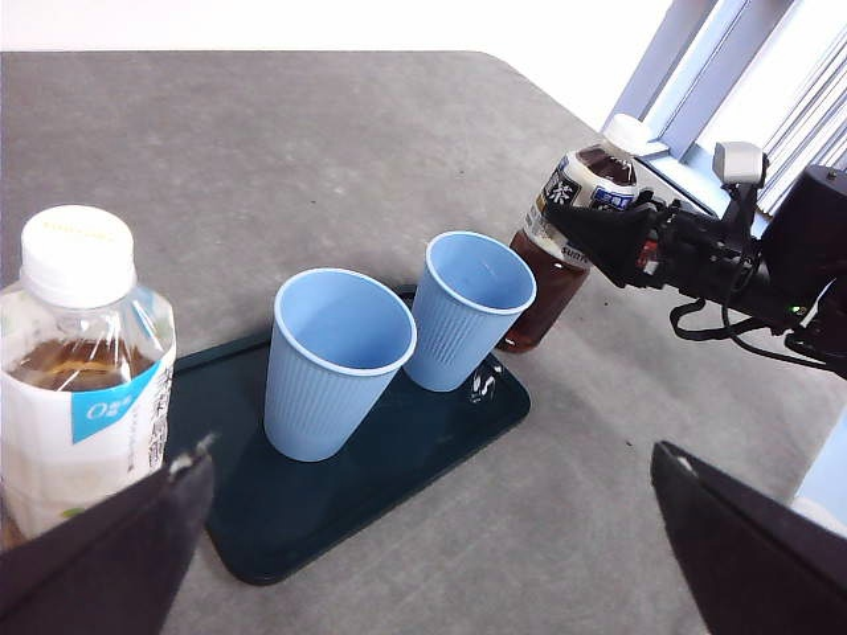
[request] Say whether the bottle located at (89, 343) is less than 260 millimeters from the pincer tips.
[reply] Yes.
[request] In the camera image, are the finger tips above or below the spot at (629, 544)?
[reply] Above.
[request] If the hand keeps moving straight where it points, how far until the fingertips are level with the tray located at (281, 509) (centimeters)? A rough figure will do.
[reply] ~20 centimeters.
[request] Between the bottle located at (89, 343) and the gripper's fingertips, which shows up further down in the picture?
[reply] The gripper's fingertips.
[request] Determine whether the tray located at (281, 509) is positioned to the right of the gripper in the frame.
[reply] No.
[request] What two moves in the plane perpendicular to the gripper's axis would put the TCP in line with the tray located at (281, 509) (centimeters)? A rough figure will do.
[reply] 9 centimeters left and 17 centimeters down.
